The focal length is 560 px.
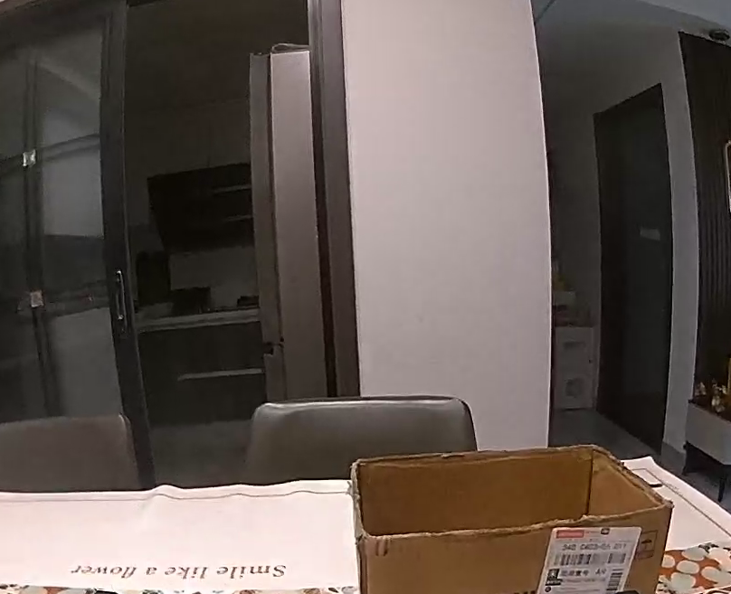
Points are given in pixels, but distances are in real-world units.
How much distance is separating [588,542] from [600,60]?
345.8 centimetres

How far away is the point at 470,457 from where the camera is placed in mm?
473

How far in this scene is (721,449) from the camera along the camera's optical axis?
6.841 feet

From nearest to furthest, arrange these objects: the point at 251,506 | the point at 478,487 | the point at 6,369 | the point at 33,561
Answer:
the point at 478,487 < the point at 33,561 < the point at 251,506 < the point at 6,369

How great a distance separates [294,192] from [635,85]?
7.717 ft

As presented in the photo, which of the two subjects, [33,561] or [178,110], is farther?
[178,110]

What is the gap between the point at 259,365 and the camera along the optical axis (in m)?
3.441

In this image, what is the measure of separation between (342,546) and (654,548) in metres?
0.374

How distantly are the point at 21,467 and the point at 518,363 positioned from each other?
1.349m

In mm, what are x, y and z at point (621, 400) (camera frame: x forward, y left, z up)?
(3300, -1665, -598)

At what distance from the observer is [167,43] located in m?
2.176

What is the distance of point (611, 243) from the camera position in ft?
11.300

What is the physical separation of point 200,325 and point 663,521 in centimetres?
338.9

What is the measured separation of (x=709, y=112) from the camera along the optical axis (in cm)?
233.3

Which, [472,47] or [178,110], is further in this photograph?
[178,110]

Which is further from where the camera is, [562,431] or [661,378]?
[562,431]

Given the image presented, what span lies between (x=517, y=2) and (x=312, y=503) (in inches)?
63.07

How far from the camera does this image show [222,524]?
2.193 ft

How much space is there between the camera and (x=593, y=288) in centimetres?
367.3

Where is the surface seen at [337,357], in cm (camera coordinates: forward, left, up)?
(162.9, 8.4, -17.7)

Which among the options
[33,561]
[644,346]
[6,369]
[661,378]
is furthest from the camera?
[644,346]

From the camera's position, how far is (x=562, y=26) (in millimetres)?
2622

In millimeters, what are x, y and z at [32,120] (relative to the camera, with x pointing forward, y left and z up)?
(1649, 1139, 695)
